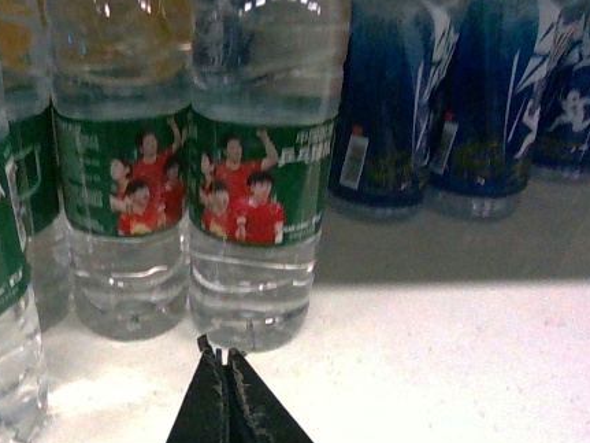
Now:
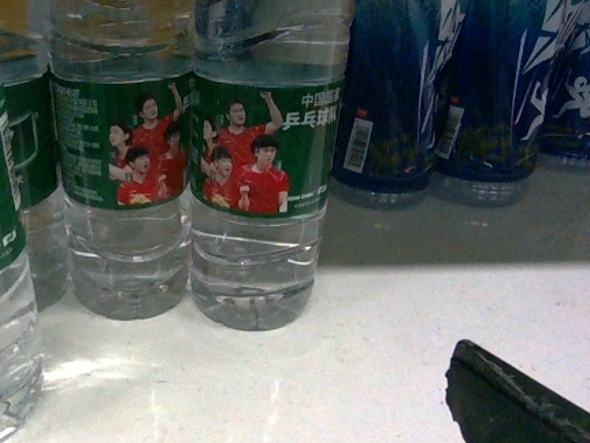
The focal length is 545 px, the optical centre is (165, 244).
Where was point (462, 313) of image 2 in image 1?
[451, 333]
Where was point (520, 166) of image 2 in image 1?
[512, 183]
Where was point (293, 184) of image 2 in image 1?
[288, 216]
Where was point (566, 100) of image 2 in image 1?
[558, 115]
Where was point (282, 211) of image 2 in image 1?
[277, 242]
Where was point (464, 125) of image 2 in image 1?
[458, 143]
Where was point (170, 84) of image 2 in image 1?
[169, 119]
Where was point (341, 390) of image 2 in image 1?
[334, 413]
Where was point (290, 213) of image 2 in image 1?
[285, 243]
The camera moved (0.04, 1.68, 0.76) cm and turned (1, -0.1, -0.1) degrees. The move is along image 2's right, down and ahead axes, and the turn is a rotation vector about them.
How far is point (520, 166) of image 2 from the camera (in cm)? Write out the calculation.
Same point in image 1: (512, 183)
Lens distortion: small
With the camera's turn undone = (512, 183) rotated by (-1, 0.1, 0.1) degrees = (513, 193)
Shift in y = 193 − 166 = 27 px
Pixels from centre = 193 − 244 = -51 px
Depth = (focal length × move down − pixels from centre × move ahead) / shift = (545 × 1.68 − (-51) × 0.76) / 27 = (915.6 − (-38.76)) / 27 = 954.36 / 27 = 35.3 cm
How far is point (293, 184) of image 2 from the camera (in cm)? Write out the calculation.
Same point in image 1: (288, 216)
Lens distortion: small
With the camera's turn undone = (288, 216) rotated by (-1, 0.1, 0.1) degrees = (289, 226)
Shift in y = 226 − 184 = 42 px
Pixels from centre = 226 − 244 = -18 px
Depth = (focal length × move down − pixels from centre × move ahead) / shift = (545 × 1.68 − (-18) × 0.76) / 42 = (915.6 − (-13.68)) / 42 = 929.28 / 42 = 22.1 cm
